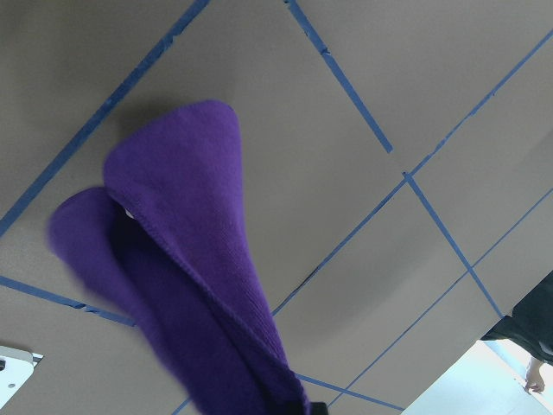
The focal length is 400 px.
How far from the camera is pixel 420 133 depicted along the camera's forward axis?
22.75 inches

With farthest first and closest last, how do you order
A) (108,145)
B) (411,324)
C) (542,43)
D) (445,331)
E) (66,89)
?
(445,331), (411,324), (542,43), (108,145), (66,89)

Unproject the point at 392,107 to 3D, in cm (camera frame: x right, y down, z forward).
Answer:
(15.1, -13.3, 52.5)

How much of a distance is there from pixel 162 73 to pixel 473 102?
45.7cm

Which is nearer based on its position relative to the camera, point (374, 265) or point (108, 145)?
point (108, 145)

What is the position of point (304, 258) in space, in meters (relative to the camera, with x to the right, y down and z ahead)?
(0.042, 0.074, 0.608)

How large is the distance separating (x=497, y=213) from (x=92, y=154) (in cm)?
76.3

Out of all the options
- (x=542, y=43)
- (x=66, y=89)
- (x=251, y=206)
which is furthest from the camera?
(x=542, y=43)

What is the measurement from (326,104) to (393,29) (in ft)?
0.370

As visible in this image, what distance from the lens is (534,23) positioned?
56.5 cm

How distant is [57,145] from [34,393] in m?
0.337

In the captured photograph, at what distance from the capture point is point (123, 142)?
37.7 centimetres

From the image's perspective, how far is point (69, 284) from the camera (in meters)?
0.443

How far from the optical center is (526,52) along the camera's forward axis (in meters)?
0.591

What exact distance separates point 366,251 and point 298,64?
1.165 feet

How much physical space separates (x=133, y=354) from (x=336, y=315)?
361 millimetres

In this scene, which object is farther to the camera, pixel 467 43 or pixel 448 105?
pixel 448 105

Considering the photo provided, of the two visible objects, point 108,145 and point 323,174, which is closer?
point 108,145

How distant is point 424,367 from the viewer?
1.100 meters

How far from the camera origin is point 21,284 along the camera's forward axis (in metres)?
0.415

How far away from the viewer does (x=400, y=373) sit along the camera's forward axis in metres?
1.035

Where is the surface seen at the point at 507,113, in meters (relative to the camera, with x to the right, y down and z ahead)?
(0.373, -0.156, 0.649)

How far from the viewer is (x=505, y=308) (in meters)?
1.147
